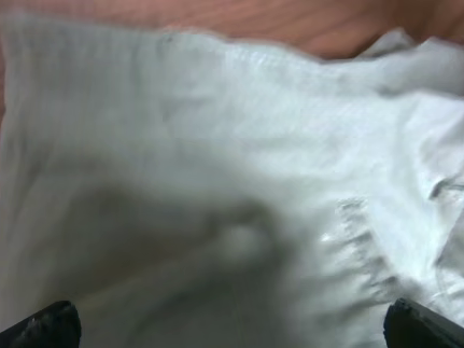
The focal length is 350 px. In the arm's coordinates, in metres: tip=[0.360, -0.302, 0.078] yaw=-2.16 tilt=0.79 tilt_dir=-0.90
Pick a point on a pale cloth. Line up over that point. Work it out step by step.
Pale cloth: pixel (251, 189)
Spot straight below the gripper: (182, 309)
Gap right in the image: about 0.035 m
Gap up in the image: about 0.063 m
Image right, in the arm's axes = (cos(yaw), sin(yaw)) = (cos(-2.16), sin(-2.16)) = (-0.556, -0.831)
Image up, in the arm's axes = (-sin(yaw), cos(yaw)) = (0.831, -0.556)
Move = gap right * image right + gap up * image up = 0.035 * (-0.556, -0.831) + 0.063 * (0.831, -0.556) = (0.033, -0.064) m
Goal = tip + move = (0.360, -0.302) + (0.033, -0.064) = (0.393, -0.366) m
Distance to move = sqrt(0.033^2 + (-0.064)^2) = 0.072 m
Lined up to begin with (within 0.02 m)? 0.072 >= 0.02, so no
